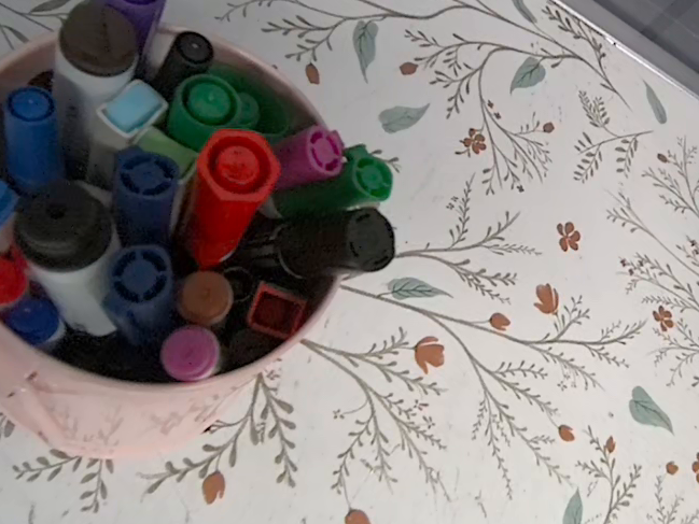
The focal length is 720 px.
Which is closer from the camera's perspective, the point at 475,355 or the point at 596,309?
the point at 475,355

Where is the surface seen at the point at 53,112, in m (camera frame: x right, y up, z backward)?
(-0.056, 0.028, -0.166)

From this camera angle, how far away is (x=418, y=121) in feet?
1.236

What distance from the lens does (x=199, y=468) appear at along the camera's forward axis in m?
0.296

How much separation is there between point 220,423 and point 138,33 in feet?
0.523

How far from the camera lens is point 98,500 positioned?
0.284 m

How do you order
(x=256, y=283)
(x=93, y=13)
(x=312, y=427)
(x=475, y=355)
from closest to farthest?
(x=93, y=13)
(x=256, y=283)
(x=312, y=427)
(x=475, y=355)

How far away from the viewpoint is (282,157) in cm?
19.5

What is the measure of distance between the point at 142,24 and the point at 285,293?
0.232ft

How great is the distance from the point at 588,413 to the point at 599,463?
24mm

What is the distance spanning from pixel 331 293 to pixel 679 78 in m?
0.369

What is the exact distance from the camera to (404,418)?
325 millimetres

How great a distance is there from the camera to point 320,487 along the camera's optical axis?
0.306 meters

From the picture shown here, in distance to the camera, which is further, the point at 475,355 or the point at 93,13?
the point at 475,355

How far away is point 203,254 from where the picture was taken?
0.200m

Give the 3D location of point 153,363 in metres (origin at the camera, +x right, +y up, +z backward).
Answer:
(-0.044, -0.023, -0.194)

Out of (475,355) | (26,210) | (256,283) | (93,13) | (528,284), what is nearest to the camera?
(26,210)

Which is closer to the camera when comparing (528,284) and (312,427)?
(312,427)

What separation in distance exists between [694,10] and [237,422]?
390 mm

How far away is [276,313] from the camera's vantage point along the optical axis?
0.691 ft

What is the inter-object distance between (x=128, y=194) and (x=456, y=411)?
206 millimetres

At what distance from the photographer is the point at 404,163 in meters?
0.366

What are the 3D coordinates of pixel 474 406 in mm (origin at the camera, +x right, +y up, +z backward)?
(60, -64, -338)
